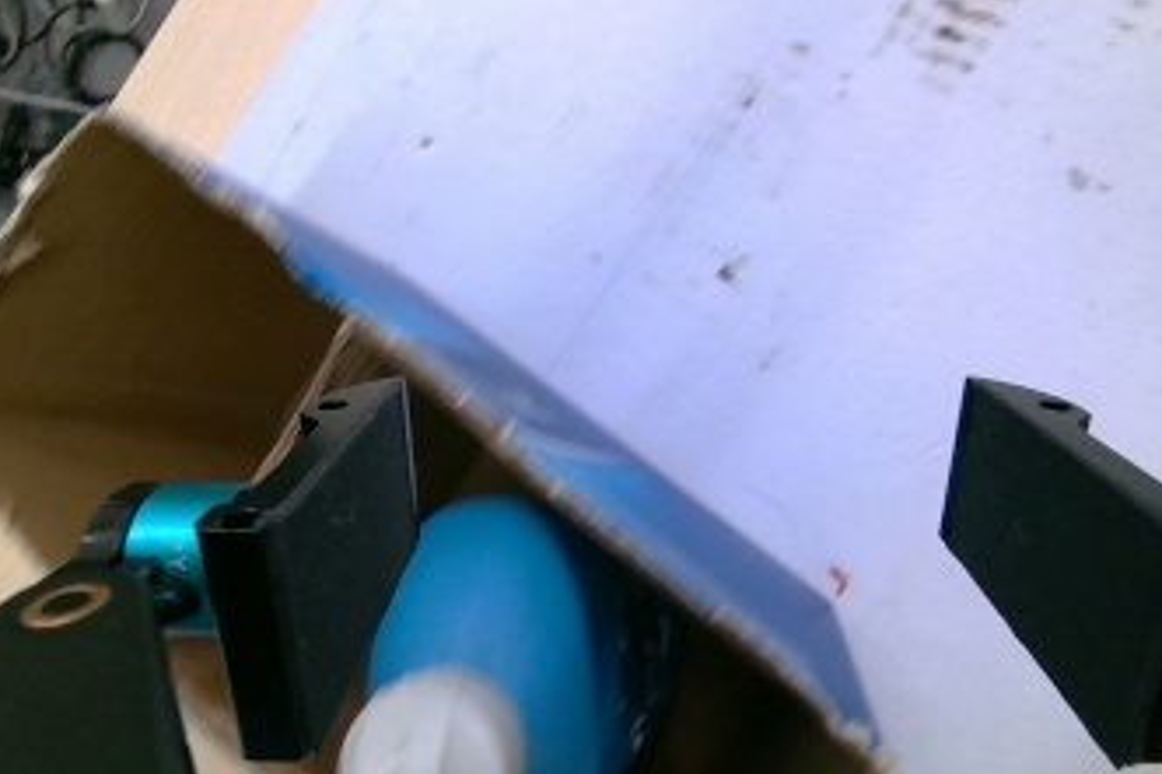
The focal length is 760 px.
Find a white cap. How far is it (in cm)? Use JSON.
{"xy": [432, 758], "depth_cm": 12.6}
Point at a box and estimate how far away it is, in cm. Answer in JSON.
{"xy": [159, 316], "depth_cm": 25.7}
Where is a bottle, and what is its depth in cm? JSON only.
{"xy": [526, 642], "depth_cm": 15.2}
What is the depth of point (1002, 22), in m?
0.31
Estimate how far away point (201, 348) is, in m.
0.28
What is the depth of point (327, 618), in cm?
8.0
